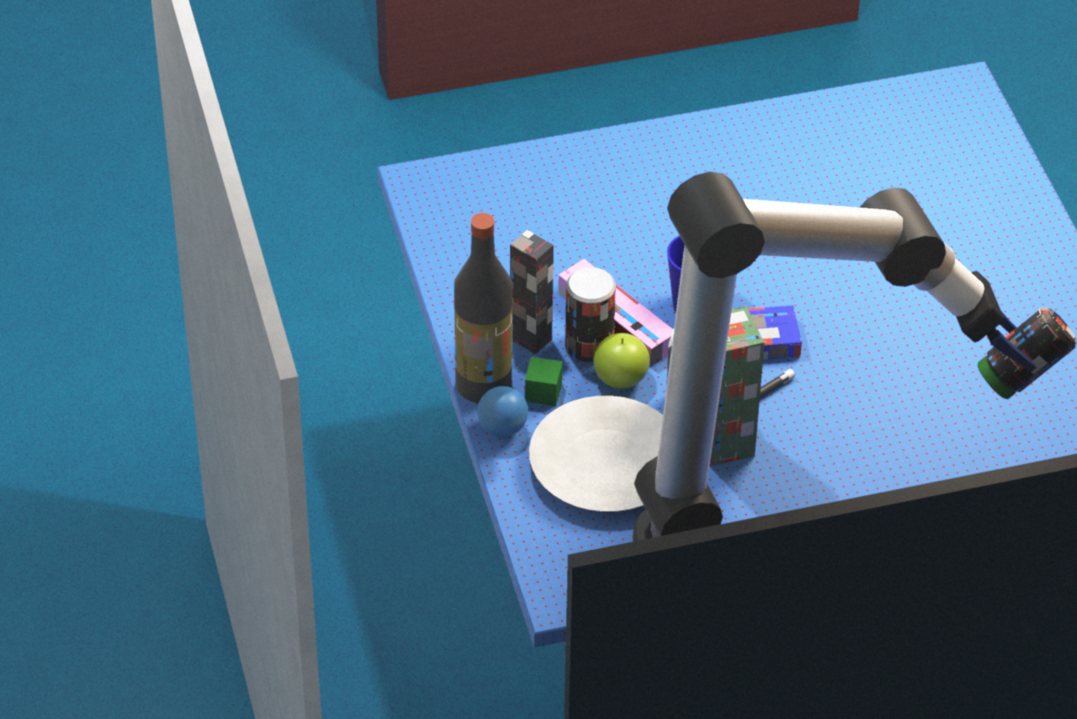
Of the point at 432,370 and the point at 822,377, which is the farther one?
the point at 432,370

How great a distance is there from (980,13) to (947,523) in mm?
2372

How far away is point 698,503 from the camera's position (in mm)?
3919

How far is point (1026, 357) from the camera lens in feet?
13.038

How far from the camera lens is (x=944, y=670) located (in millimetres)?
3891

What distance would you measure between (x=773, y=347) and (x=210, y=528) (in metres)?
1.095

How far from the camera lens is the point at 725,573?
3638 mm

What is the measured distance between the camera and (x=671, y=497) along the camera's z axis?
3.928 meters

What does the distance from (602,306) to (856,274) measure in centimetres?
40.9

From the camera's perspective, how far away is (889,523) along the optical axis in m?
3.650

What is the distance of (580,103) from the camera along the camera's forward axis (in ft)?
18.681

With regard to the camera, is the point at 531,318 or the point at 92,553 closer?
the point at 531,318

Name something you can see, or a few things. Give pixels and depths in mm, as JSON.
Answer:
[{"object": "ball", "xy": [502, 412], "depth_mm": 4128}, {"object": "plate", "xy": [596, 450], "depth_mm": 4155}]

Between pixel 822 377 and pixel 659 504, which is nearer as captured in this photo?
pixel 659 504

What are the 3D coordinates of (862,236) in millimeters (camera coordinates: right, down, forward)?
(388, -148, 3795)

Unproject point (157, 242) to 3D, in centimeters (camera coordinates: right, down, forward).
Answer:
(-65.4, -20.2, 544.1)

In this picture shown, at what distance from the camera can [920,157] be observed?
4.555 m

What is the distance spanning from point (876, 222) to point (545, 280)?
21.73 inches
